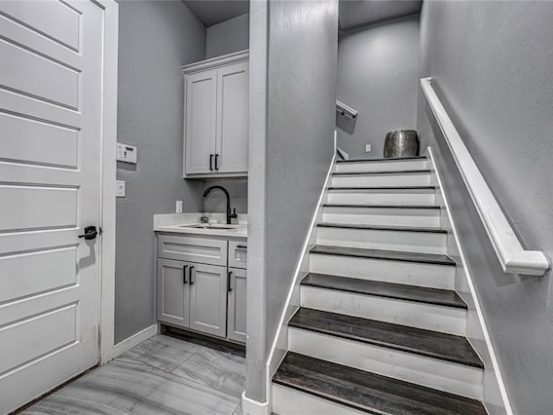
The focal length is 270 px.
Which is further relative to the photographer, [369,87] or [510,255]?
[369,87]

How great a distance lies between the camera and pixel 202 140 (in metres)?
2.50

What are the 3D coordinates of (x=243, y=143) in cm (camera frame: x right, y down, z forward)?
(-29, -56, 234)

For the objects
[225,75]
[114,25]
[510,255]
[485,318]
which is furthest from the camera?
[225,75]

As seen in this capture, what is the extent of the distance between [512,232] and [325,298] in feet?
3.31

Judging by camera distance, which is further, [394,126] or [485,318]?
[394,126]

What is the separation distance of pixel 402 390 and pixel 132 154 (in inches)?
87.3

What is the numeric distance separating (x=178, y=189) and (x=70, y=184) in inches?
38.3

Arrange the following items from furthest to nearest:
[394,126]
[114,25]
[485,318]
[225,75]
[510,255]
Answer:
[394,126], [225,75], [114,25], [485,318], [510,255]

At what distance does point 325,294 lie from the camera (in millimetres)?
1637

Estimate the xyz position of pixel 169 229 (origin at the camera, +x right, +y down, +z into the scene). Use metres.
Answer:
(-0.89, 0.18, 2.19)

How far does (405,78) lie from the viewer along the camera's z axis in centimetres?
402

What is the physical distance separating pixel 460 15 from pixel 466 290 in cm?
169

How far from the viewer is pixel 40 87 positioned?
1441 mm

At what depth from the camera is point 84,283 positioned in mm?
1675

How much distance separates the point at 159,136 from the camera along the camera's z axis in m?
2.28

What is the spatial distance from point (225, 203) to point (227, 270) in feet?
3.15

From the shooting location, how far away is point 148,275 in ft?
7.10

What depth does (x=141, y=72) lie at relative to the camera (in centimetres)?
209

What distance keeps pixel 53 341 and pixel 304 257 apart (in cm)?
158

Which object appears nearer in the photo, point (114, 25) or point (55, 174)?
point (55, 174)

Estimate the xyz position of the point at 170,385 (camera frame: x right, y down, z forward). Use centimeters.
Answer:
(-63, 106, 158)

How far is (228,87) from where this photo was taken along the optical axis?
2376mm
